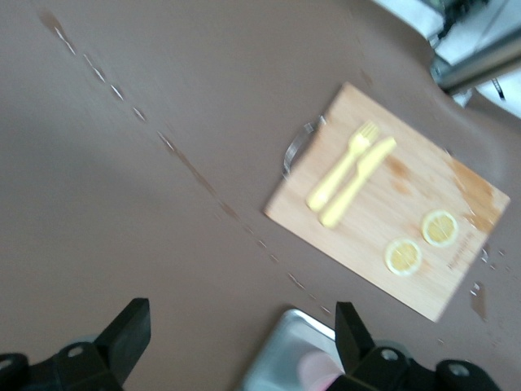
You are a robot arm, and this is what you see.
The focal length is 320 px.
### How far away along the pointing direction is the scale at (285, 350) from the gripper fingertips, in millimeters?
289 mm

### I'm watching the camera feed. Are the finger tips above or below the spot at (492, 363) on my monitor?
Above

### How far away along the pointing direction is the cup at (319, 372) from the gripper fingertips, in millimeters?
234 mm

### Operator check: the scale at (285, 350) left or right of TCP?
Right

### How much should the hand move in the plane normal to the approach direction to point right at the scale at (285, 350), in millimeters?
43 mm right, 190 mm down

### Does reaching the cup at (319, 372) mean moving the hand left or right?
Right

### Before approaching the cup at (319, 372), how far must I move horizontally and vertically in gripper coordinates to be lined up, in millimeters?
84 mm right, 188 mm down

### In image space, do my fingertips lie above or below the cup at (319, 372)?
Above

